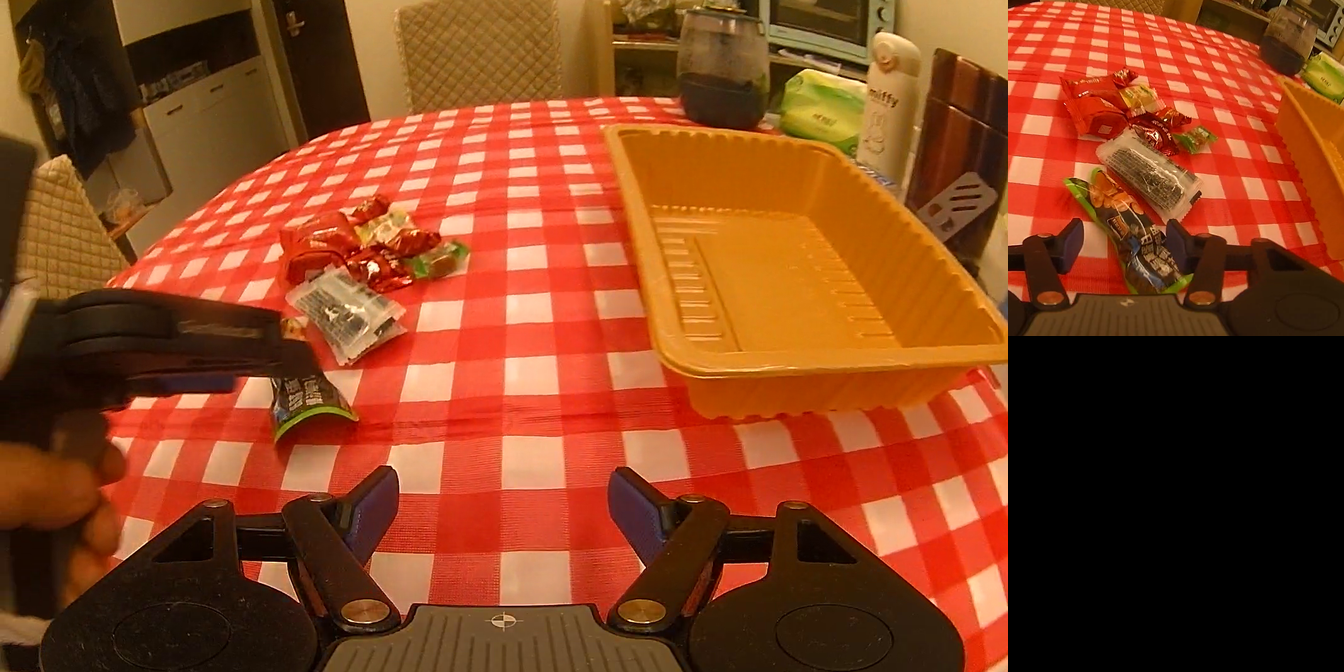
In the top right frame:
the orange tray at pixel (x=1318, y=136) depth ... 25.7 cm
estimated depth of the dark bar at pixel (x=1151, y=177) ... 20.0 cm
camera-to-pixel (x=1196, y=158) distance ... 26.2 cm
